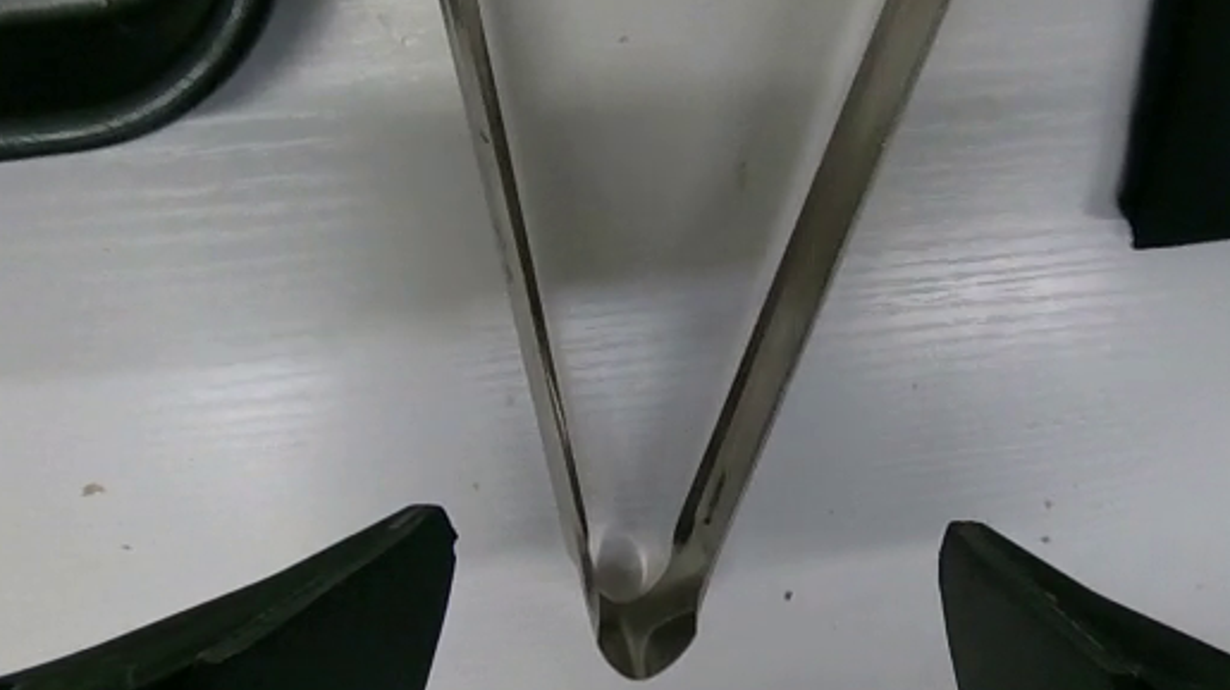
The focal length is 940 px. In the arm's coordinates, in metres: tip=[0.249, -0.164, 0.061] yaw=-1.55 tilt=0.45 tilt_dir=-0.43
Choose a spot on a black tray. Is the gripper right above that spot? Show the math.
Black tray: at (94, 72)
Going straight down, the gripper lands at: (653, 405)
Gap right in the image: about -0.080 m
Gap up in the image: about 0.068 m
Image right, in the arm's axes = (cos(yaw), sin(yaw)) = (cos(-1.55), sin(-1.55)) = (0.021, -1.000)
Image up, in the arm's axes = (-sin(yaw), cos(yaw)) = (1.000, 0.021)
Move = gap right * image right + gap up * image up = -0.080 * (0.021, -1.000) + 0.068 * (1.000, 0.021) = (0.066, 0.081) m
New position = tip + move = (0.249, -0.164) + (0.066, 0.081) = (0.315, -0.083) m
Length of the move = sqrt(0.066^2 + 0.081^2) = 0.104 m
Lined up (within 0.02 m)? 0.104 >= 0.02, so no
